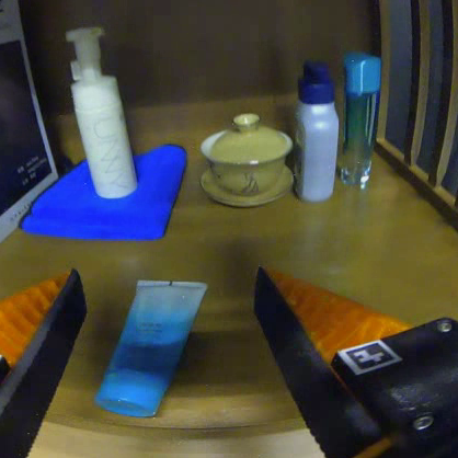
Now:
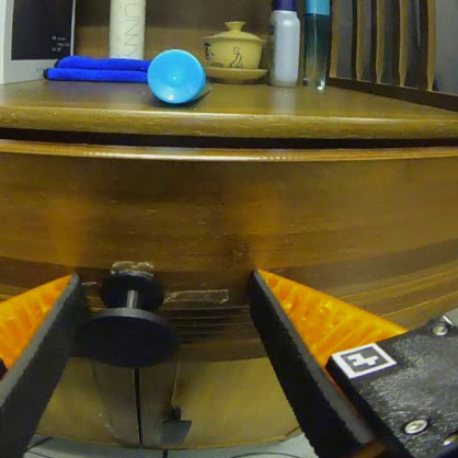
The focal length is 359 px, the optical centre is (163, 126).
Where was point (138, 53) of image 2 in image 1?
[124, 179]
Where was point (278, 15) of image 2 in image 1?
[308, 114]
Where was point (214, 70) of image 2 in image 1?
[224, 195]
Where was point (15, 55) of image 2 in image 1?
out of view
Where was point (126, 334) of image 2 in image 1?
out of view
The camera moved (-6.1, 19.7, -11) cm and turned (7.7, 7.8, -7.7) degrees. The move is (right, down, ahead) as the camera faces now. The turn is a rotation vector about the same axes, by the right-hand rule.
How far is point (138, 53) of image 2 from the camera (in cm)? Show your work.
Match in image 1: (124, 179)
Lens distortion: too large to triangulate
Estimated depth: about 43.5 cm
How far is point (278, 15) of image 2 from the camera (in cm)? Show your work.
Match in image 1: (308, 114)
Lens distortion: too large to triangulate
Estimated depth: about 40.5 cm
